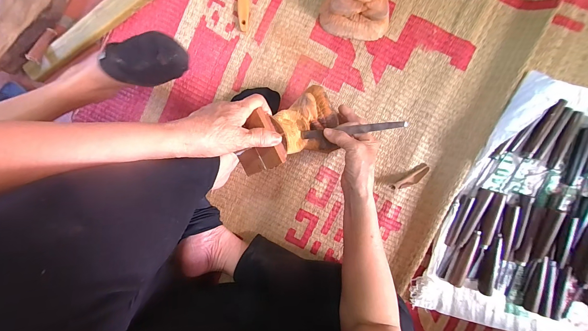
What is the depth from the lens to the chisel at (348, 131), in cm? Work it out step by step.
Edges: (301, 136), (408, 123)
Real size parallel to the image plane: about 17.4 cm
Size in the image = sqrt((408 - 301)^2 + (136 - 123)^2) = 108 px
Focal length: about 270 px
Distance = focal length * real size / size in the image = 270 * 17.4 / 108 = 43.5 cm
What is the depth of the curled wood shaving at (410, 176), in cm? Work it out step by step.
Edges: (393, 189), (427, 164)
Real size parallel to the image plane: about 8.1 cm
Size in the image = sqrt((427 - 393)^2 + (189 - 164)^2) = 42 px
Distance = focal length * real size / size in the image = 270 * 8.1 / 42 = 52.1 cm
